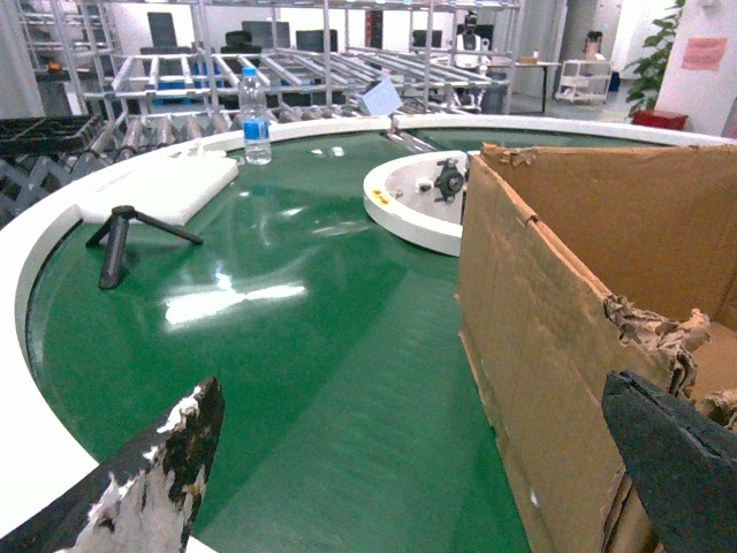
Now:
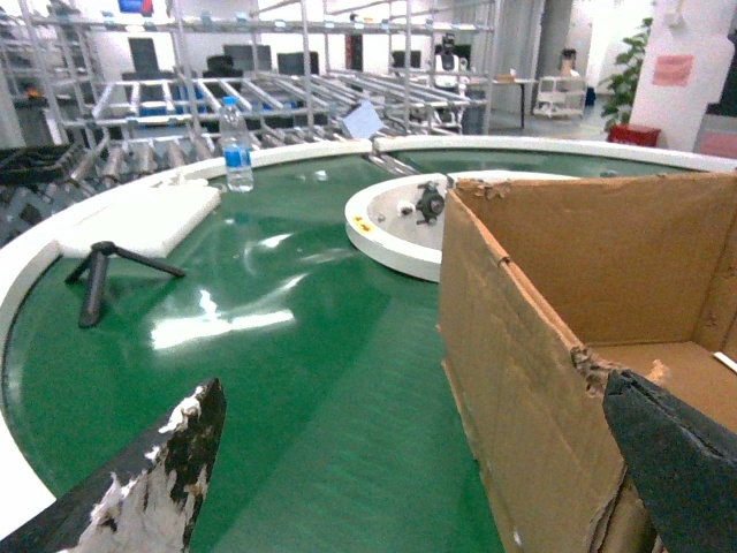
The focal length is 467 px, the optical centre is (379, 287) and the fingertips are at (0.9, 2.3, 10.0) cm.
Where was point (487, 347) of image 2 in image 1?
[510, 310]
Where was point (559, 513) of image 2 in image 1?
[582, 467]
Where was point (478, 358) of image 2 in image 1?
[499, 323]
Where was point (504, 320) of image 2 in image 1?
[530, 280]
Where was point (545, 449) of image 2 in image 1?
[569, 406]
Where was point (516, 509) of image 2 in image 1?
[534, 471]
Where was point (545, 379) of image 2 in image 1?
[573, 334]
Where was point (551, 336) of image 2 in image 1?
[582, 289]
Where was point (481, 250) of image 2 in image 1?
[508, 211]
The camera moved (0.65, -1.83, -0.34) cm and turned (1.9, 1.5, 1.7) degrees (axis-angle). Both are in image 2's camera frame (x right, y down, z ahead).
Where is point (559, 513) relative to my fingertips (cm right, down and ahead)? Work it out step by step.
Same point in image 1: (582, 467)
Lens distortion: small
With the camera's turn undone = (582, 467) rotated by (-1.9, -1.5, -1.7) degrees = (576, 477)
Parallax in y = 477 - 513 = -36 px
Pixels from centre = 477 - 287 = 190 px
Depth = (focal length * move down - pixels from centre * move ahead) / parallax = (467 * (-1.83) - 190 * (-0.34)) / (-36) = (-854.61 - (-64.6)) / (-36) = -790.01 / (-36) = 21.9 cm
Right of the camera = (x - centre x) * depth / focal length = (559 - 379) * 21.9 / 467 = 8.4 cm
Down from the camera = (y - centre y) * depth / focal length = (513 - 287) * 21.9 / 467 = 10.6 cm
From the fingertips = (right, down, depth) - fingertips = (8.4, 10.6, 21.9) - (0.9, 2.3, 10.0) = (7.5, 8.3, 11.9) cm
Between the fingers? no
